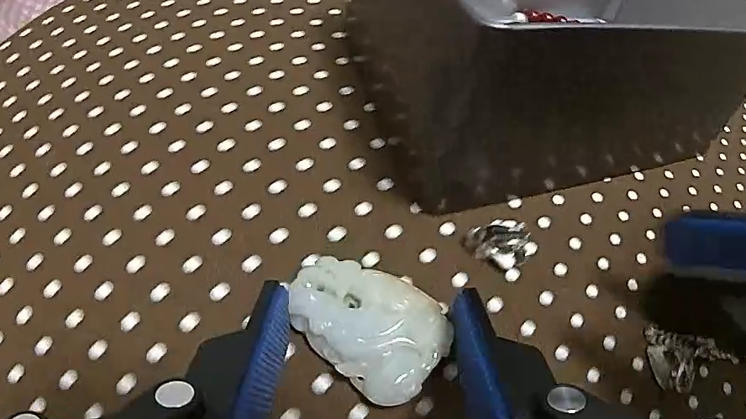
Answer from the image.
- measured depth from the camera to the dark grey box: 12.4 cm
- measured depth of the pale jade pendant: 11.7 cm
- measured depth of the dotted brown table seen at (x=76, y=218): 13.6 cm
